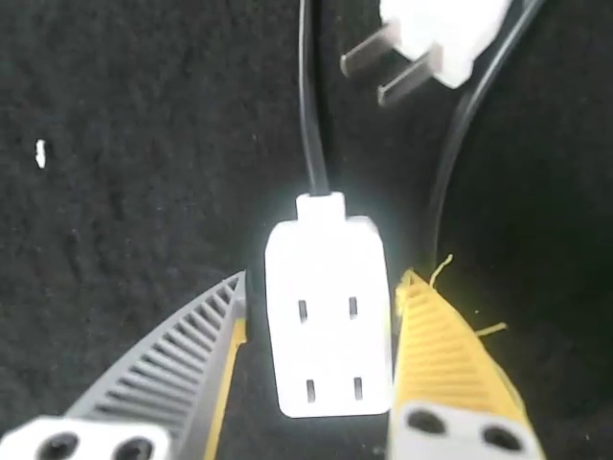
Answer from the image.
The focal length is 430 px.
### Order the white outlet socket seen at (328, 317) and point (144, 236) by distance to the camera: which is closest?
a: the white outlet socket seen at (328, 317) b: point (144, 236)
a: the white outlet socket seen at (328, 317)

### which is deeper point (159, 197) or the plug seen at (431, 39)
a: point (159, 197) b: the plug seen at (431, 39)
a: point (159, 197)

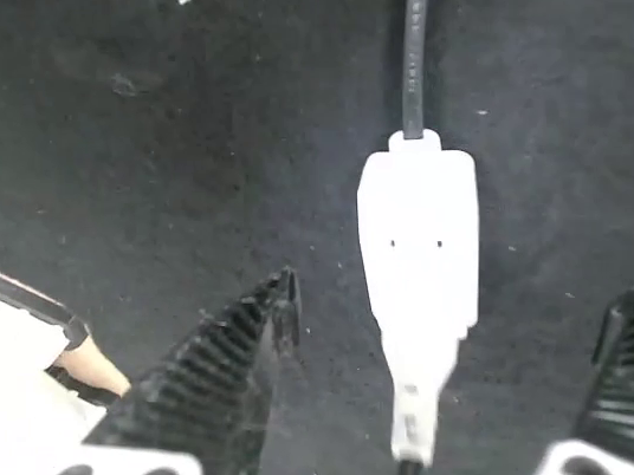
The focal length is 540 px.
### Order point (198, 51) and point (55, 381) by distance to the camera: which is closest?
a: point (55, 381) b: point (198, 51)
b: point (198, 51)

### which is deeper the white plug seen at (420, 235) or point (96, 472)
a: the white plug seen at (420, 235) b: point (96, 472)
a: the white plug seen at (420, 235)

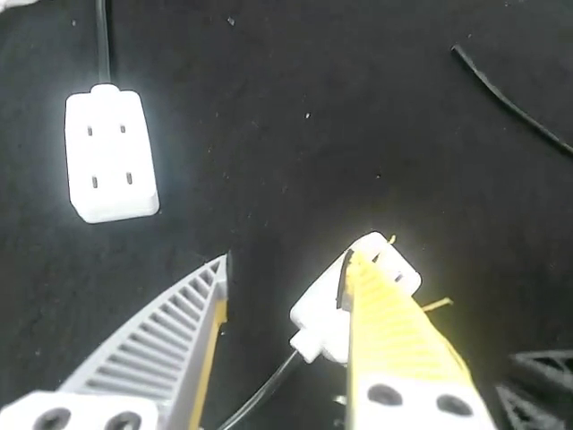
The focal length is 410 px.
### Order point (329, 334) and the desk seen at (269, 107) by distance to the camera: which is closest?
a: point (329, 334) b: the desk seen at (269, 107)
a: point (329, 334)

### which is deeper point (526, 98) or point (165, 161)
a: point (526, 98) b: point (165, 161)
a: point (526, 98)

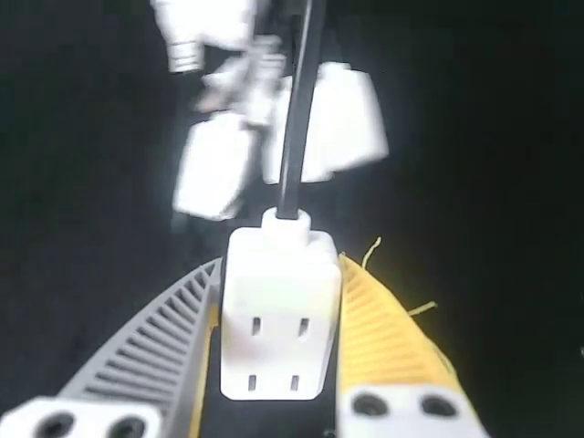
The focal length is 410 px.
### Order point (338, 289) and point (47, 77) by distance to the camera: which is closest?
a: point (47, 77) b: point (338, 289)
b: point (338, 289)

### which is deeper point (528, 246) or the white outlet socket seen at (273, 319)
a: the white outlet socket seen at (273, 319) b: point (528, 246)
b: point (528, 246)

